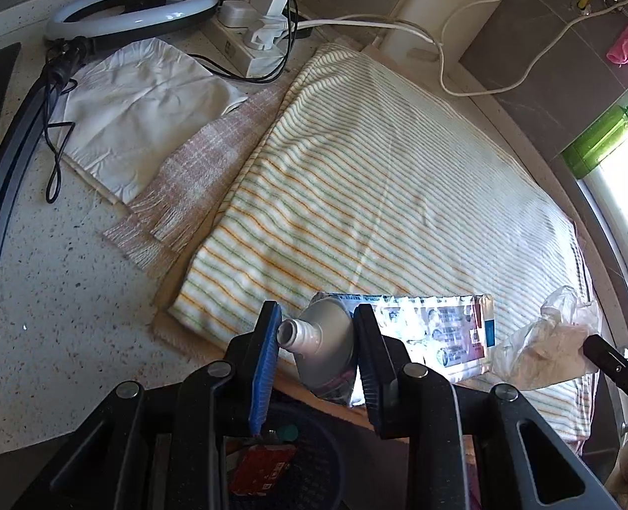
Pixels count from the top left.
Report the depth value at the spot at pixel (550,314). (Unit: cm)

18.9 cm.

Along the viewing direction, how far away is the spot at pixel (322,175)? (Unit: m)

0.261 m.

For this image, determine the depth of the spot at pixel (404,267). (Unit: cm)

25.6 cm.

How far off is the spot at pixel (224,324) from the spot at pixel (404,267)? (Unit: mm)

155 mm.

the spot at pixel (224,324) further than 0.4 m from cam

No.

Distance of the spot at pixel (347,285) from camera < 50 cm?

Yes.

